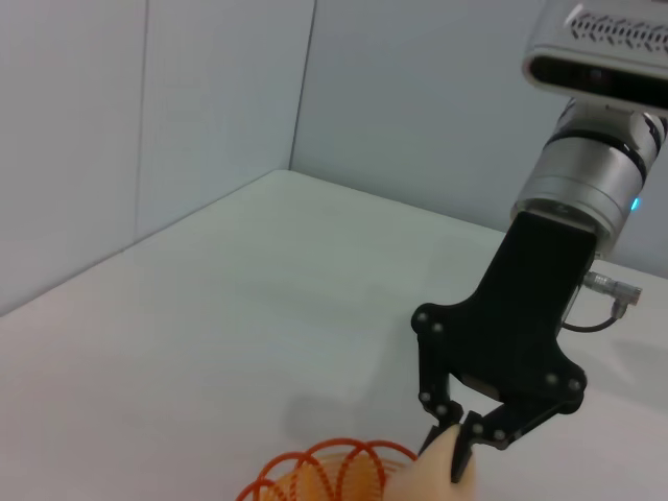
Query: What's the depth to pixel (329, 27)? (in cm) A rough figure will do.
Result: roughly 89 centimeters
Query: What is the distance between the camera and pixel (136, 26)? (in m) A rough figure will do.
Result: roughly 0.54 meters
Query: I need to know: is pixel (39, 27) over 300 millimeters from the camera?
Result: yes
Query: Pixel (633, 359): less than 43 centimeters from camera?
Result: no
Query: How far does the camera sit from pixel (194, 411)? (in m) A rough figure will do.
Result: roughly 0.44 meters
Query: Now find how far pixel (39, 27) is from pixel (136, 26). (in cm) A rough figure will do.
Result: roughly 11 centimeters
